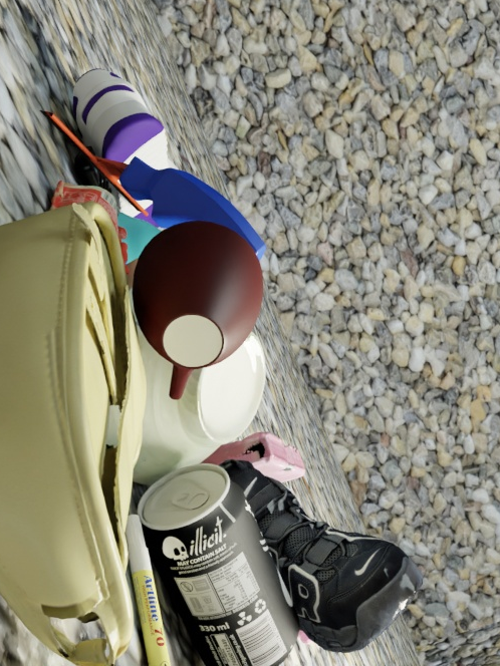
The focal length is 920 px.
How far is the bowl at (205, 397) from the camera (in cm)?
68.7
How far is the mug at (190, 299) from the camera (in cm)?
58.7
